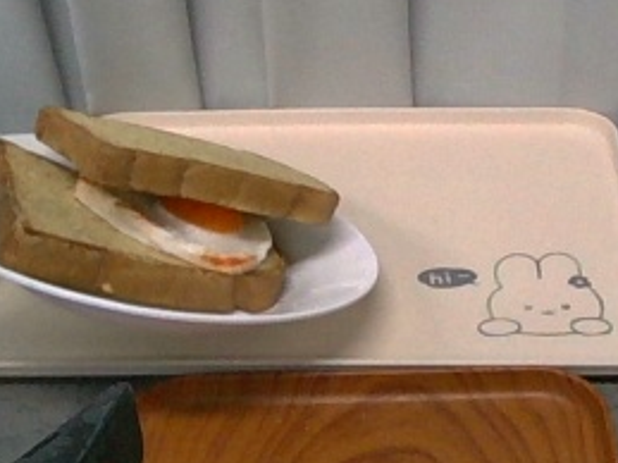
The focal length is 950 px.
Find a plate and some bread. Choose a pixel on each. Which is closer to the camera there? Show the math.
Plate: pixel (330, 273), depth ≈ 50.1 cm
Bread: pixel (130, 158), depth ≈ 43.4 cm
Comparison: 43.4 < 50.1
Closer: bread
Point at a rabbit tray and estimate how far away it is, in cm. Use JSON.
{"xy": [499, 220], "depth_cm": 57.5}
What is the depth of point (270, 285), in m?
0.456
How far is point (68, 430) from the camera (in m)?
0.088
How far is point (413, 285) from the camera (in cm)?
52.4
